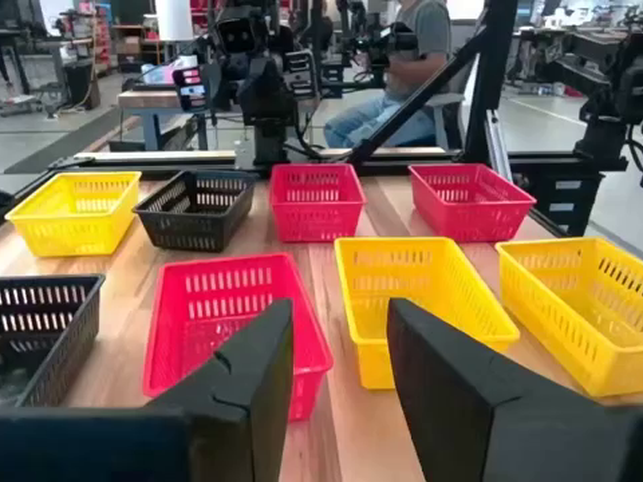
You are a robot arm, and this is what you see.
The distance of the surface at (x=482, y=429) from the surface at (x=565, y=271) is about 419 mm.
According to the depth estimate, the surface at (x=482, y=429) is 63 mm from the camera.
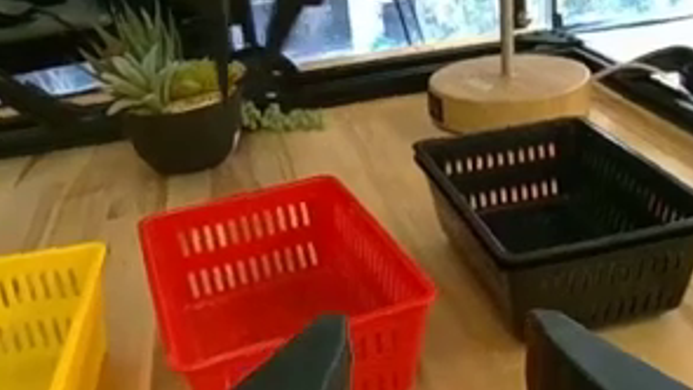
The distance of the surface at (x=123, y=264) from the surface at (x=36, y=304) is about 102 mm.
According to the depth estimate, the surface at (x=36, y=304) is 395 mm from the camera.
